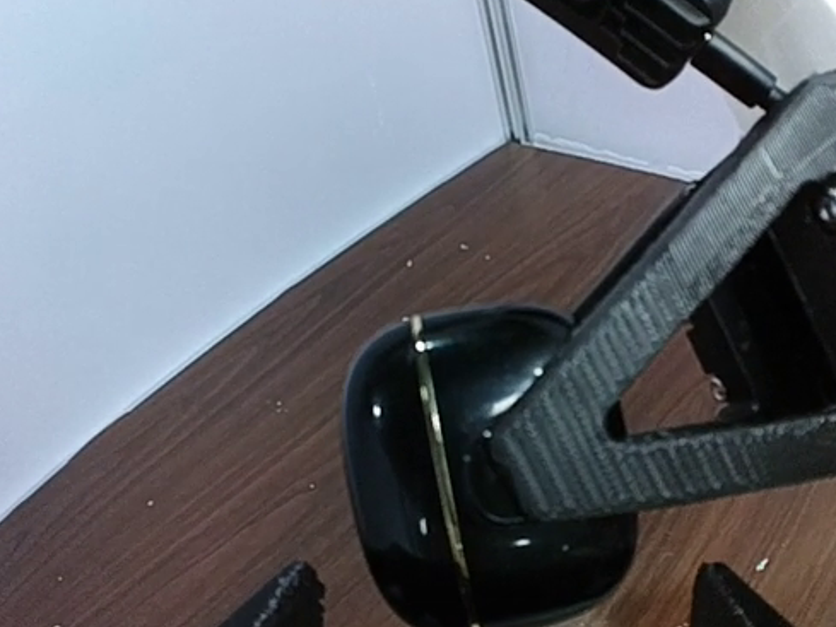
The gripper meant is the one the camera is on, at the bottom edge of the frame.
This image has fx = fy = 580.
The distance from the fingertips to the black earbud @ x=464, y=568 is 19mm.
